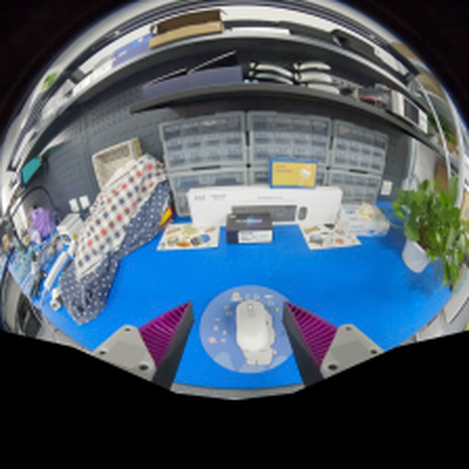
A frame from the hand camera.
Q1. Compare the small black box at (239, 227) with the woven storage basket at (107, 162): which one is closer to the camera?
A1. The small black box

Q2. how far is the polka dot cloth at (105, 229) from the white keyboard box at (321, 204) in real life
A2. Approximately 72.2 cm

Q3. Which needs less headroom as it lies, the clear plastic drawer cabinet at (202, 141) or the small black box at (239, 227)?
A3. The small black box

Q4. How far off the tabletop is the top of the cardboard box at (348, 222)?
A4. Approximately 6.9 cm

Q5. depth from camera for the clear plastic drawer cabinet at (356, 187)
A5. Approximately 58.9 cm

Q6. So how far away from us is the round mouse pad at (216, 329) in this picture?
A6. Approximately 35.0 cm

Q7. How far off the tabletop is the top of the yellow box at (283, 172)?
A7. Approximately 22.4 cm

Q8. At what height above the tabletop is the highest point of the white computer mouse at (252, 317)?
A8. Approximately 4.1 cm

